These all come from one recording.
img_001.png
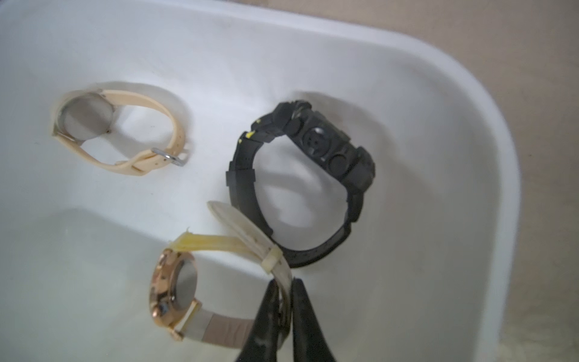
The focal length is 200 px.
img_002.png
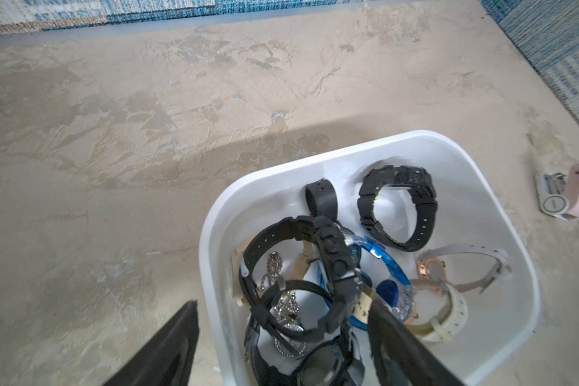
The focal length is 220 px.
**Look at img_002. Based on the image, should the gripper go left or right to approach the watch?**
right

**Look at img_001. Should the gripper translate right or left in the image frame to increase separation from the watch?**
right

